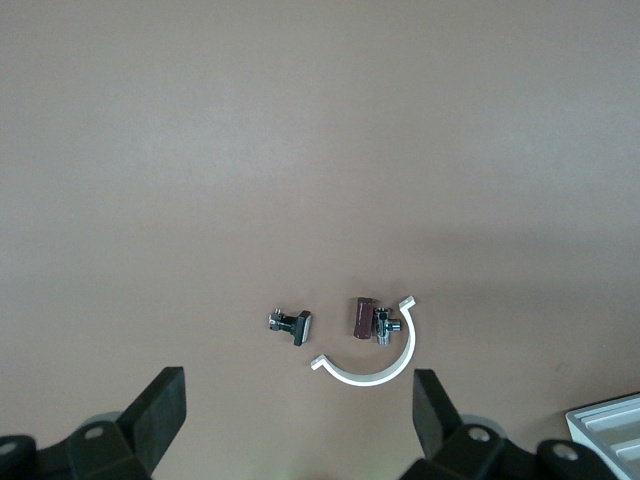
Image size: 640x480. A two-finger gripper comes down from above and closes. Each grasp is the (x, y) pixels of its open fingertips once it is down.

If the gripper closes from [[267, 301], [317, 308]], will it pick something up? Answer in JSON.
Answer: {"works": false, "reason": "slips"}

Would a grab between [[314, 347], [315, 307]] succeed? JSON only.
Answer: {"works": false, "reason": "slips"}

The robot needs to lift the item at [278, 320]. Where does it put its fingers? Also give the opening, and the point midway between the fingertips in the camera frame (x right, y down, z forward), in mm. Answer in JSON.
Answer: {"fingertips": [[294, 302], [299, 351]], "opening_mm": 84, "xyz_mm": [-43, 136, 636]}

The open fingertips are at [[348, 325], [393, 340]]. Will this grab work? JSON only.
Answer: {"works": true}

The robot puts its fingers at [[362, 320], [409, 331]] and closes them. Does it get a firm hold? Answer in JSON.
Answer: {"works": false, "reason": "finger_hits_object"}

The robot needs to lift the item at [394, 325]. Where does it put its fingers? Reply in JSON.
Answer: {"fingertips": [[367, 341], [383, 301]]}

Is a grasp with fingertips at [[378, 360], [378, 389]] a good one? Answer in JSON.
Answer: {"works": true}

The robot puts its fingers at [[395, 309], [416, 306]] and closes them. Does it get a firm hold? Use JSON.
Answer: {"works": false, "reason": "off_balance"}

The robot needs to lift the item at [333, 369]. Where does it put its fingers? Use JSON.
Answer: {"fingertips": [[384, 354], [400, 381]]}

